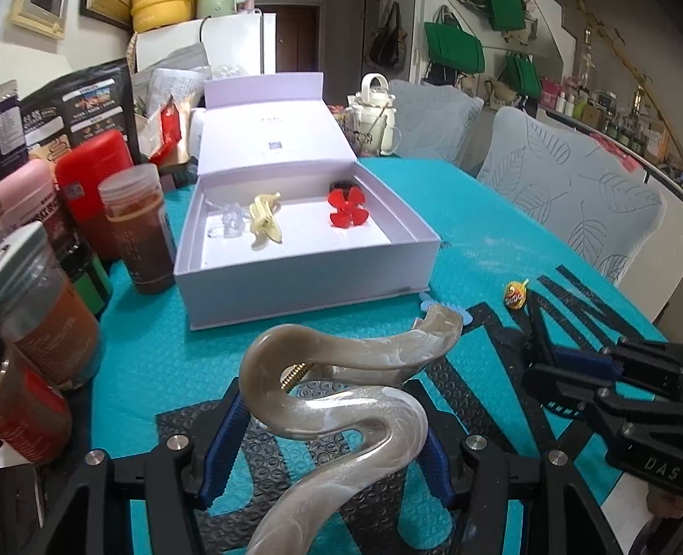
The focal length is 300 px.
### Which has more distance from the camera: the point at [167, 109] or the point at [553, 164]?
A: the point at [553, 164]
B: the point at [167, 109]
A

### How far is the point at [409, 508] from me, looking through this camera?
A: 13.2 centimetres
B: 21.1 centimetres
C: 54.5 centimetres
D: 33.9 centimetres
A

### How much more remote from the camera is the point at [306, 153] than the point at [399, 449]?
A: 15.4 centimetres
B: 32.2 centimetres
C: 7.4 centimetres
D: 3.5 centimetres
B

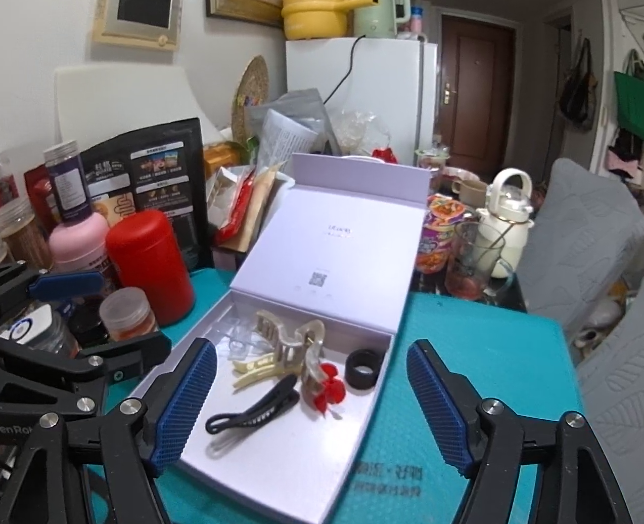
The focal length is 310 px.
### Which has more distance from the camera: the point at [474, 72] or the point at [281, 283]?
A: the point at [474, 72]
B: the point at [281, 283]
A

### How far is the point at [130, 160] from me, looking through this camera?
A: 24.5 centimetres
B: 39.2 centimetres
C: 62.9 centimetres
B

### How much more remote from the camera is the point at [501, 108] than the point at [110, 101]?
A: 135.6 centimetres
B: 252.0 centimetres
B

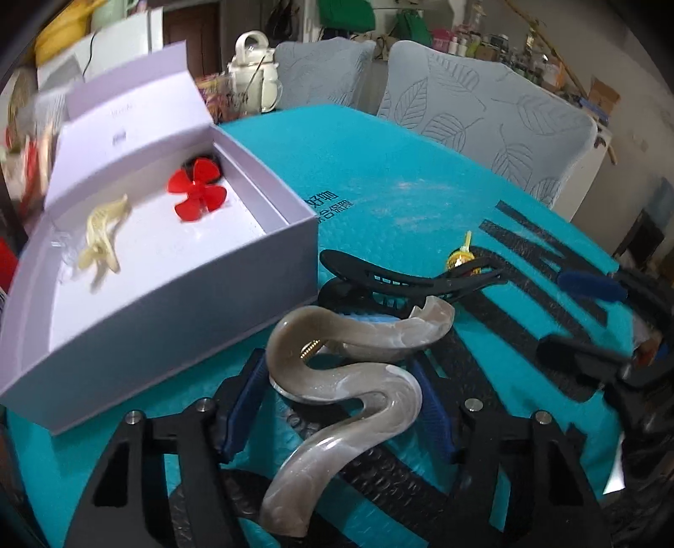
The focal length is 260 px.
### Which has more distance from the camera: the point at [448, 333] or the point at [191, 164]?
A: the point at [448, 333]
B: the point at [191, 164]
B

### How far is the point at [543, 254] from me, looking through this camera?
A: 19.9 centimetres
B: 90.3 centimetres
C: 42.4 centimetres
A

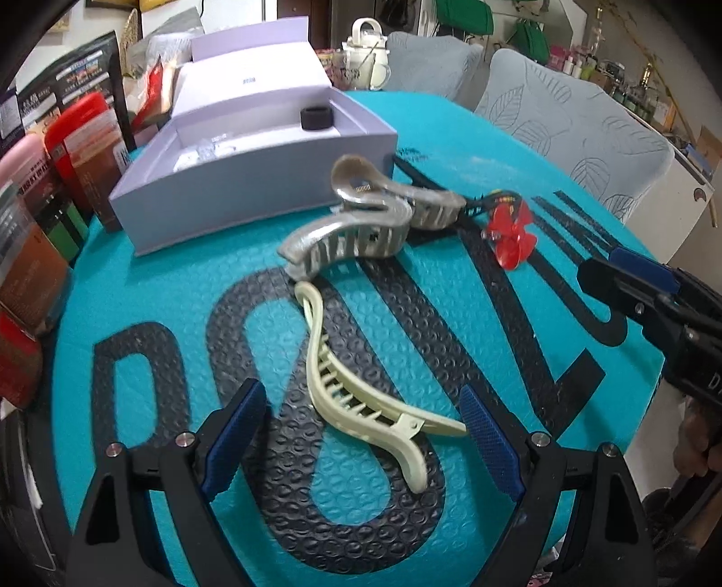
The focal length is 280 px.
### Which has more distance from the camera: the point at [355, 346] or the point at [186, 254]?
A: the point at [355, 346]
B: the point at [186, 254]
B

### How far is the point at [417, 112] from me, looking through this camera?
A: 17.3 centimetres
B: 36.9 centimetres
C: 3.8 centimetres
D: 8.1 centimetres
B

